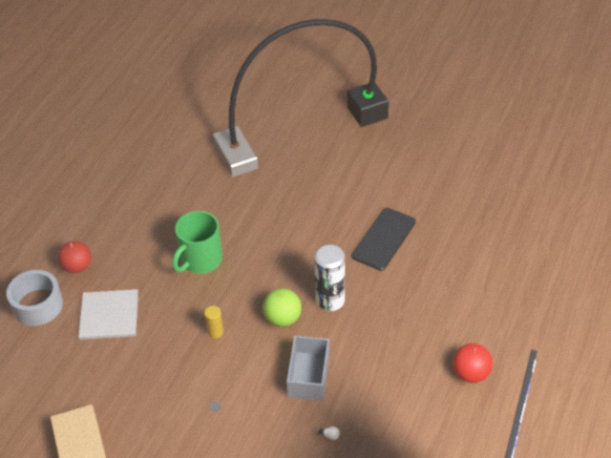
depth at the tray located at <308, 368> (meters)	1.9
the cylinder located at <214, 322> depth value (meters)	1.9
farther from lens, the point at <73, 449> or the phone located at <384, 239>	phone located at <384, 239>
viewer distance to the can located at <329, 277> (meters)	1.9
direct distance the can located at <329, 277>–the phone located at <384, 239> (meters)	0.2
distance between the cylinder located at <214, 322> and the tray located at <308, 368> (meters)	0.2
